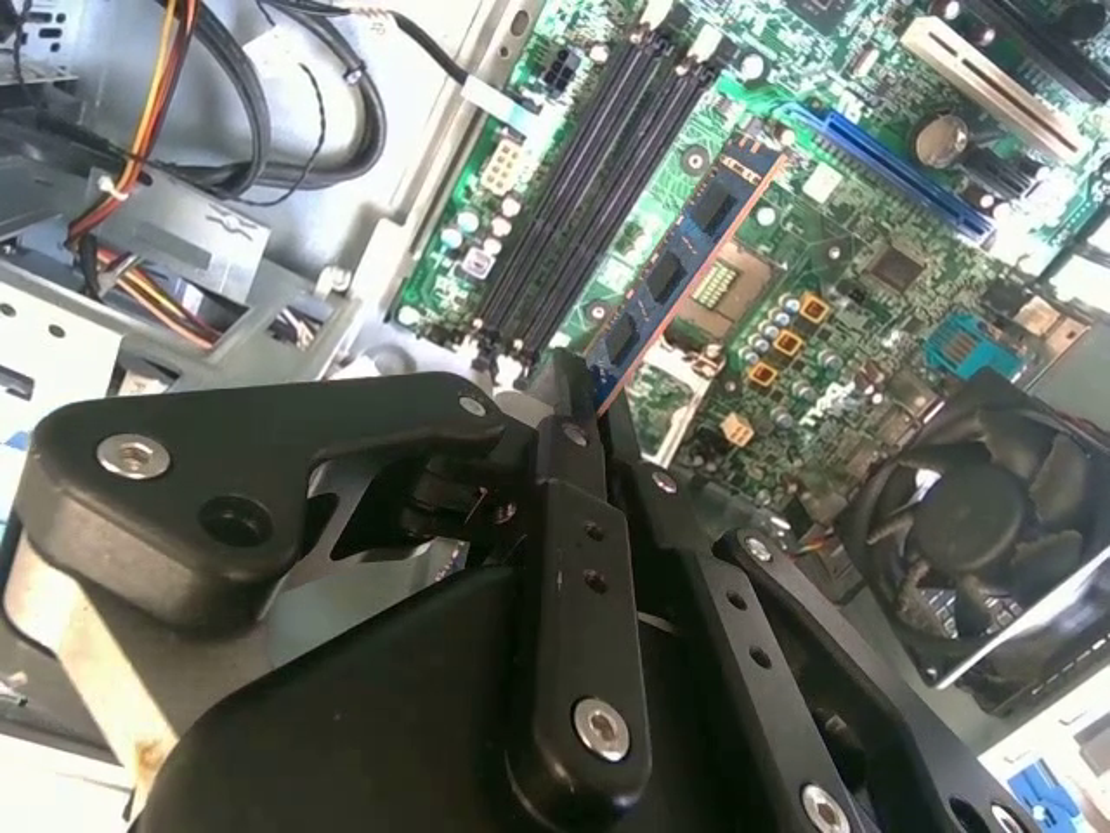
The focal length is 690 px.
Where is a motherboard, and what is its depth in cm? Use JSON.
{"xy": [784, 302], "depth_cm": 30.3}
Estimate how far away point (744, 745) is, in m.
0.069
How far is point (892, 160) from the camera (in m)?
0.273
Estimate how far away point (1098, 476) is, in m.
0.212
